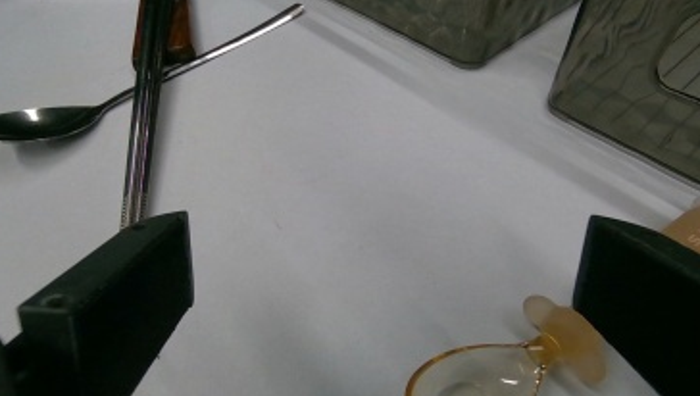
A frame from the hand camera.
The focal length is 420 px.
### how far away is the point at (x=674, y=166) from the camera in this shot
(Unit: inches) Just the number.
6.5

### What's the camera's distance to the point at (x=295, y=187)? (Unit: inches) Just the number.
6.8

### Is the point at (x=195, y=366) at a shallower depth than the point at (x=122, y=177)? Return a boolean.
True

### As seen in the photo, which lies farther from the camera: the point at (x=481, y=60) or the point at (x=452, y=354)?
point at (x=481, y=60)

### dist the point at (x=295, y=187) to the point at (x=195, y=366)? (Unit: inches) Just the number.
3.0

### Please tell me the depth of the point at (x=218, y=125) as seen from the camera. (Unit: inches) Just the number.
7.9

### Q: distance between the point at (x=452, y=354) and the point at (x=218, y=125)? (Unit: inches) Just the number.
5.8

